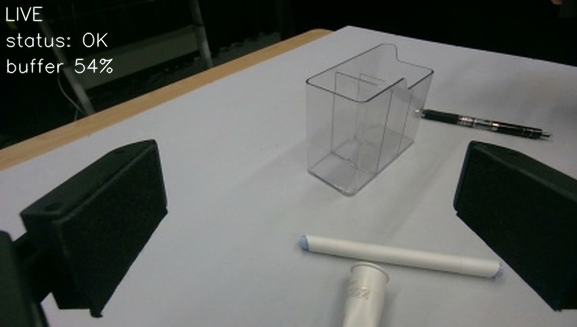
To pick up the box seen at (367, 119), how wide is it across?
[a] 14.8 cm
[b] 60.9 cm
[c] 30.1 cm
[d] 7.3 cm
a

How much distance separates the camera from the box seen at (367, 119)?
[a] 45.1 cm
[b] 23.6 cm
b

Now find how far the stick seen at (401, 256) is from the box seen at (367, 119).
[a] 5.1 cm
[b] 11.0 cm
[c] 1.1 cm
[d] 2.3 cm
b

